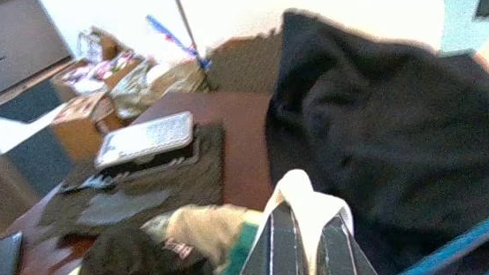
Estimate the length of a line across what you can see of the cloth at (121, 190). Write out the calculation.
Actual span ≈ 28.9 cm
Endpoints: (41, 216), (222, 160)
Span in the image = √((222 − 41)² + (216 − 160)²) = 189 px
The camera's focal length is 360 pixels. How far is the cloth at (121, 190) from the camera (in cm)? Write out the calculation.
Depth = focal length × actual span / span in the image = 360 × 28.9 / 189 = 55.0 cm
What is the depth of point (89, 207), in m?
0.54
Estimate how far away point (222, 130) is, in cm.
65.6
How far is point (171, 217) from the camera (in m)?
0.37
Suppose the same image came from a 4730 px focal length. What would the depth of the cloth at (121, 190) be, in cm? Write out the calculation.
Depth = focal length × actual span / span in the image = 4730 × 28.9 / 189 = 723.3 cm
